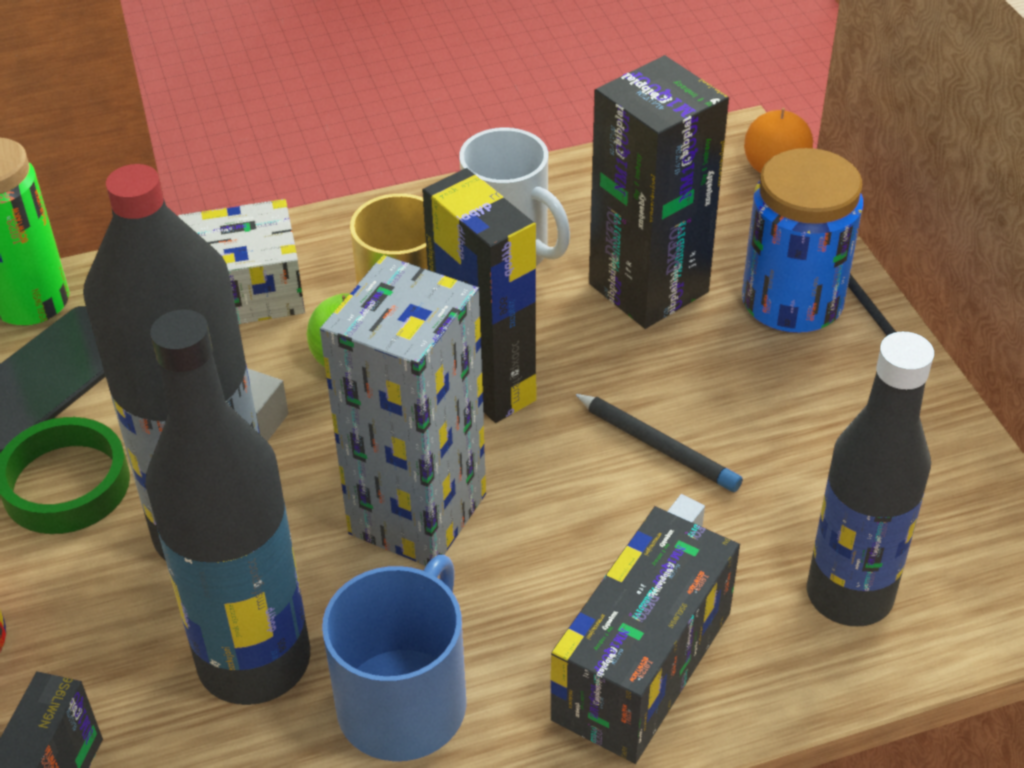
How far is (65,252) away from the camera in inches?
102.14

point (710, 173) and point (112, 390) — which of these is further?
point (710, 173)

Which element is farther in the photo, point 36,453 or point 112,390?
point 36,453

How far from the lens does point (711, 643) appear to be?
3.444ft

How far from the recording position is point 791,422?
3.900 feet

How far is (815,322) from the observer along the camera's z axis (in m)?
1.243

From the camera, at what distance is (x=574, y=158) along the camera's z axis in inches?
55.72

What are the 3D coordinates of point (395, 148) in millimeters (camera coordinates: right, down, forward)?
(-215, -435, 2920)

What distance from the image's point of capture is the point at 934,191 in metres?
1.346

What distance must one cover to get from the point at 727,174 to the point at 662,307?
200mm

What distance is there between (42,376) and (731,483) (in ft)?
1.750

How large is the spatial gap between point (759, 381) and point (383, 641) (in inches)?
14.67

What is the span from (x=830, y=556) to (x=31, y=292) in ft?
2.136

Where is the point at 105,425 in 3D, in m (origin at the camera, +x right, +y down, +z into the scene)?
(-0.299, 0.031, 1.163)

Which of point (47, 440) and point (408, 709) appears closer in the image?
point (408, 709)

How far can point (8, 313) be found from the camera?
1257 mm

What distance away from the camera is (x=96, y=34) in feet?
7.683
